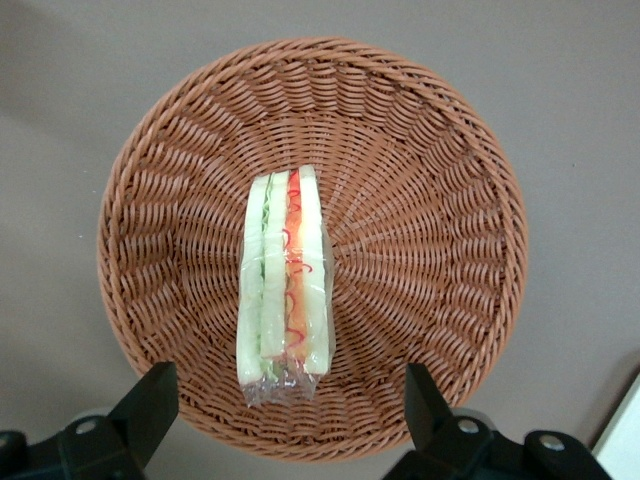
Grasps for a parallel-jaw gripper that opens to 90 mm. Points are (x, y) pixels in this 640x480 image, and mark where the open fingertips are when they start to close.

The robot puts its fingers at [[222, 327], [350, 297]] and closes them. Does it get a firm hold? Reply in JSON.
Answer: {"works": true}

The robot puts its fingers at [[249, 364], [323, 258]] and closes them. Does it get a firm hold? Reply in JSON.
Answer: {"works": false, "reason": "slips"}

